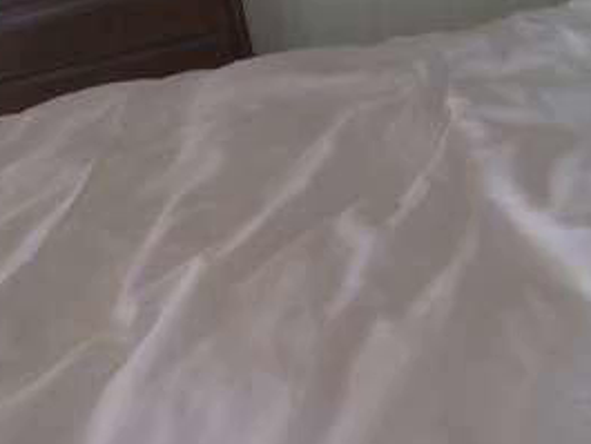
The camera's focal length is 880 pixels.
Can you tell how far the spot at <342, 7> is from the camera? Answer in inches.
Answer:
126.0
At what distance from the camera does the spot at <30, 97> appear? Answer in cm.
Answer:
274.8
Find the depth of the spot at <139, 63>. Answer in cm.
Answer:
274.2
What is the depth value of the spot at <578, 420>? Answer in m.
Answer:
0.375
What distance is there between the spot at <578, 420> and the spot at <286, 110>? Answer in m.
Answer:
0.679
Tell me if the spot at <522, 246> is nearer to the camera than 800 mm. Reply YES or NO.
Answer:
YES
